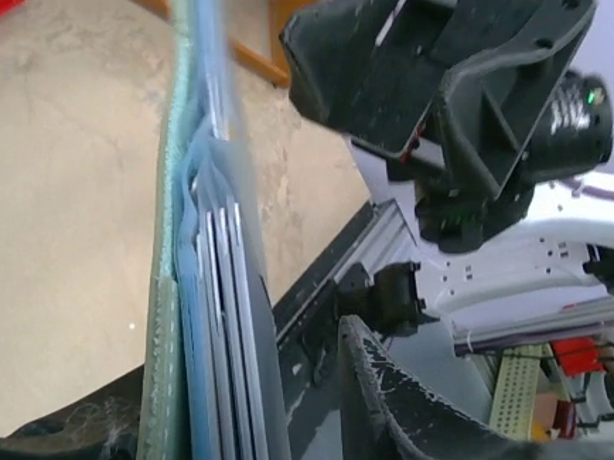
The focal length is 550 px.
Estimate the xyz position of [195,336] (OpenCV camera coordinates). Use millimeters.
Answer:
(-15, 15, 77)

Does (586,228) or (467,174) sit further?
(586,228)

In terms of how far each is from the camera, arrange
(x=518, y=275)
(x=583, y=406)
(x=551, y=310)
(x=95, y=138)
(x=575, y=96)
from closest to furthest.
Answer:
(x=575, y=96)
(x=95, y=138)
(x=518, y=275)
(x=551, y=310)
(x=583, y=406)

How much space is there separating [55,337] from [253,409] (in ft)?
1.44

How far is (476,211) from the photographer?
14.85 inches

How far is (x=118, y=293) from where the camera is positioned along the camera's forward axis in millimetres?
517

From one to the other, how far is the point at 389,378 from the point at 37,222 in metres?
0.45

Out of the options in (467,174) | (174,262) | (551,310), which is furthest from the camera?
(551,310)

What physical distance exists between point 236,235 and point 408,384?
43 millimetres

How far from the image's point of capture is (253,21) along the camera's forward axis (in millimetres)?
811

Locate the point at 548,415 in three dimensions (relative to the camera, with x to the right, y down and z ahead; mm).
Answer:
(481, 370, 1081)

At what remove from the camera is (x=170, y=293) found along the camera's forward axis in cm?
8.0

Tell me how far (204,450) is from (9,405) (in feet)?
1.38

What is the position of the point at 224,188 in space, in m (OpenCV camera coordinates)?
(-0.013, -0.007, 0.090)

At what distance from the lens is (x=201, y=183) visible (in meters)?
0.09

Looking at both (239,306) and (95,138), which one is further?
(95,138)

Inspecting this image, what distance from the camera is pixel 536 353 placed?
112.6 centimetres

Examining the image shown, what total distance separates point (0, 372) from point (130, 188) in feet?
0.71

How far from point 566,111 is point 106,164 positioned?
42.0cm

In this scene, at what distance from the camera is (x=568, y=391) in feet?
4.67

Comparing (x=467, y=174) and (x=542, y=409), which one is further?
(x=542, y=409)

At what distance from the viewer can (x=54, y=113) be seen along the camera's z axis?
51.7 cm

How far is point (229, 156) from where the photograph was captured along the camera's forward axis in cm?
9.3
